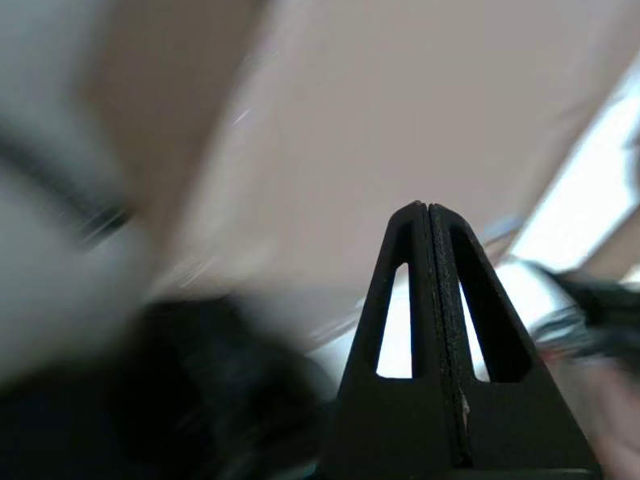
Between pixel [6, 60] and pixel [48, 290], the one more in the foreground is pixel [6, 60].
Between pixel [82, 278] and pixel [153, 319], the one closer to the camera is pixel [82, 278].
Comparing pixel [123, 12] with pixel [64, 450], the object at greater depth is pixel [64, 450].
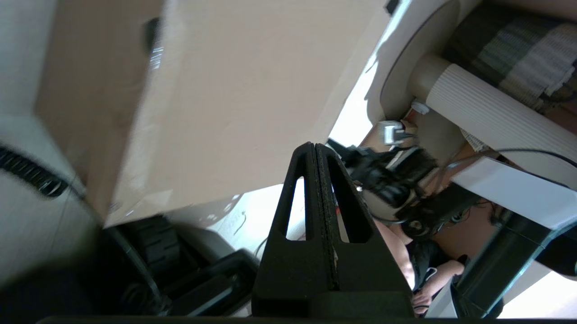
Between pixel [80, 268] and pixel [19, 32], the one more in the foreground is pixel [19, 32].
Between pixel [40, 141] and pixel [261, 203], the one closer to the camera is pixel [40, 141].
Comparing pixel [15, 138] with pixel [517, 133], the object at greater depth is pixel [517, 133].
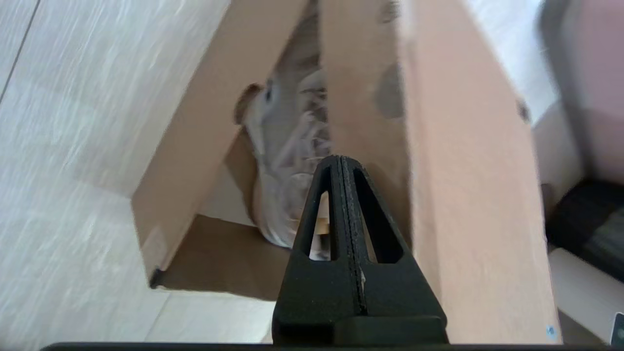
Between pixel [44, 165] and pixel [573, 248], the one more in the foreground is pixel [44, 165].
Between pixel [52, 39] and pixel [559, 246], the one closer to the camera is pixel [52, 39].
Comparing pixel [181, 33] with pixel [60, 294], the object at greater depth is pixel [60, 294].
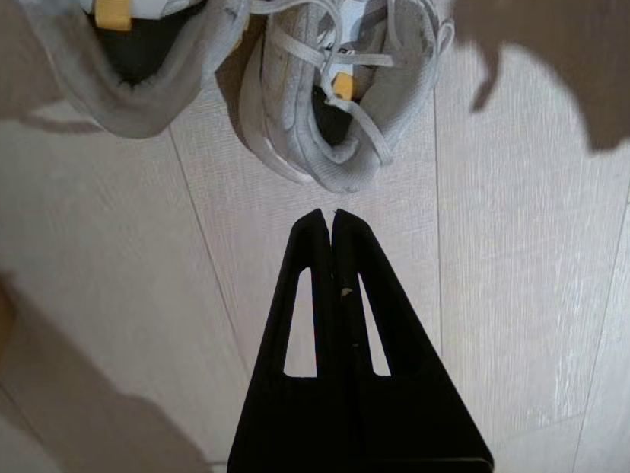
Between pixel [584, 155] and pixel [483, 77], the one more in the foreground is pixel [483, 77].
Between pixel [452, 334] and pixel [531, 36], the one closer to the camera is pixel [531, 36].
Comparing pixel [160, 257] with pixel [292, 5], the object at greater depth is pixel [160, 257].
